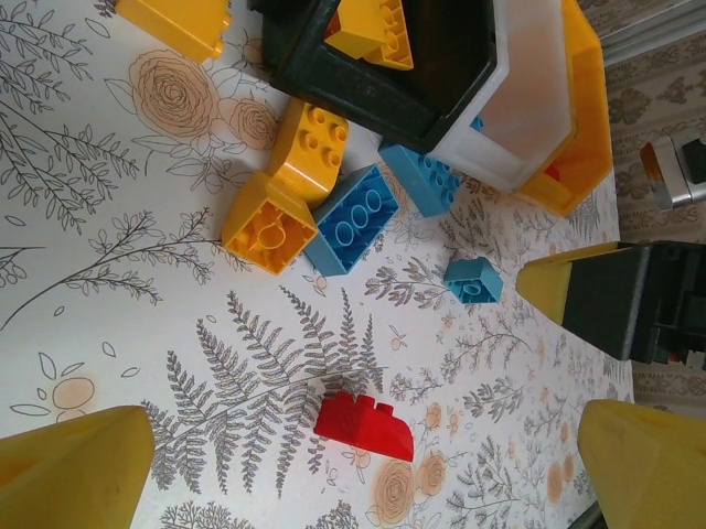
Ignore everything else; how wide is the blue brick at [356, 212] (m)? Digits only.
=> 0.035
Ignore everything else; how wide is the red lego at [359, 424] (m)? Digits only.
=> 0.021
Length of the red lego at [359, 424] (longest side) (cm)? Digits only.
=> 5.1
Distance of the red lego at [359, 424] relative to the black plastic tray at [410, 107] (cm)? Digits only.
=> 17.8
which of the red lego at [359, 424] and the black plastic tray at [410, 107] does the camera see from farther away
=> black plastic tray
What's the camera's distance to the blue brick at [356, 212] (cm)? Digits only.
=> 24.1
